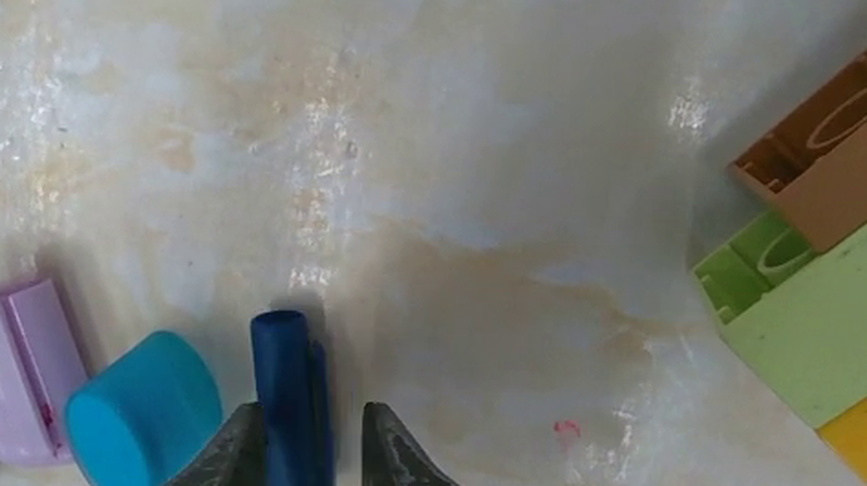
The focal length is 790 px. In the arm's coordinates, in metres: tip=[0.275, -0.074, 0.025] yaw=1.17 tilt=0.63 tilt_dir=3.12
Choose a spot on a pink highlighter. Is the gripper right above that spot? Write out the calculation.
Pink highlighter: pixel (15, 348)
Spot straight below the gripper: (324, 405)
Gap right in the image ≈ -0.064 m
Gap up in the image ≈ 0.009 m
Image right, in the arm's axes = (cos(yaw), sin(yaw)) = (cos(1.17), sin(1.17)) = (0.390, 0.921)
Image up, in the arm's axes = (-sin(yaw), cos(yaw)) = (-0.921, 0.390)
Move = gap right × image right + gap up × image up = -0.064 × (0.390, 0.921) + 0.009 × (-0.921, 0.390) = (-0.033, -0.055) m
New position = tip + move = (0.275, -0.074) + (-0.033, -0.055) = (0.242, -0.129) m
Distance to move = √((-0.033)² + (-0.055)²) = 0.064 m
Lined up (within 0.02 m)? 0.064 ≥ 0.02, so no
